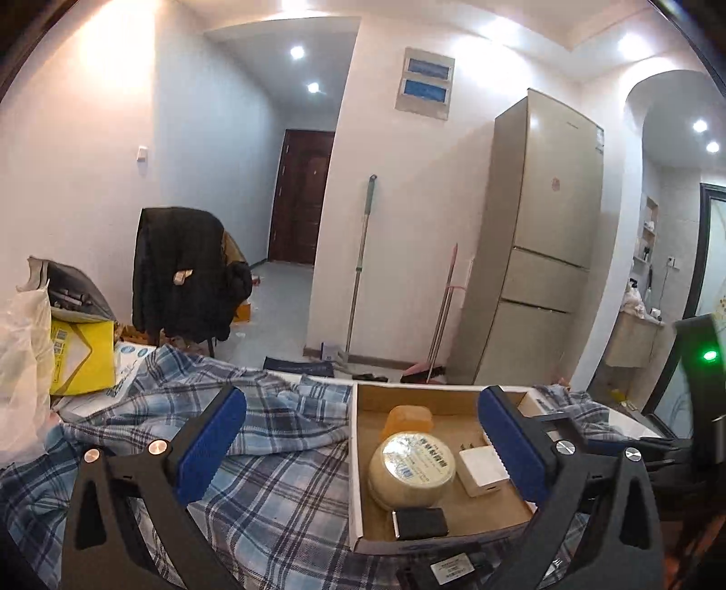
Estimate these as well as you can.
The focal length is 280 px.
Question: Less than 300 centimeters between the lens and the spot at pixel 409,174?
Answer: yes

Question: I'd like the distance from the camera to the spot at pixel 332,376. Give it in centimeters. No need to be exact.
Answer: roughly 162 centimeters

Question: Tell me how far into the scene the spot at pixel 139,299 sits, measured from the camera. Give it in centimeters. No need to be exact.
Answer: roughly 107 centimeters

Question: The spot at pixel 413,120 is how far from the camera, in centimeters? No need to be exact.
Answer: roughly 135 centimeters

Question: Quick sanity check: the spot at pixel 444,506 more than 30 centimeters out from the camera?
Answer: no

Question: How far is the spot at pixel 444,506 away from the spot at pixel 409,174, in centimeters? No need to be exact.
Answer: roughly 159 centimeters

